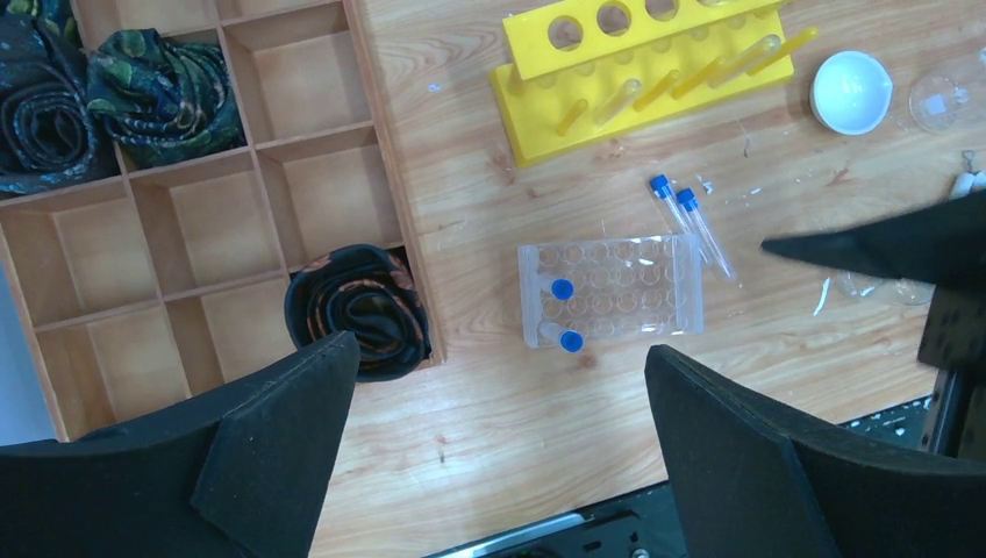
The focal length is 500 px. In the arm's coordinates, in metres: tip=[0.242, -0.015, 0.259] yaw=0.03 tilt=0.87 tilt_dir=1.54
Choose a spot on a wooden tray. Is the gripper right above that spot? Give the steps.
Wooden tray: pixel (173, 220)
Spot straight below the gripper: (480, 306)
Gap right in the picture: about -0.228 m
Gap up in the picture: about 0.062 m
Picture right, in the arm's axes = (cos(yaw), sin(yaw)) = (cos(0.03), sin(0.03)) = (1.000, 0.030)
Picture up, in the arm's axes = (-sin(yaw), cos(yaw)) = (-0.030, 1.000)
Move = gap right * picture right + gap up * picture up = -0.228 * (1.000, 0.030) + 0.062 * (-0.030, 1.000) = (-0.230, 0.055) m
Target = tip + move = (0.242, -0.015) + (-0.230, 0.055) = (0.012, 0.040) m
Distance to move = sqrt((-0.230)^2 + 0.055^2) = 0.236 m
Lined up (within 0.02 m)? 0.236 >= 0.02, so no
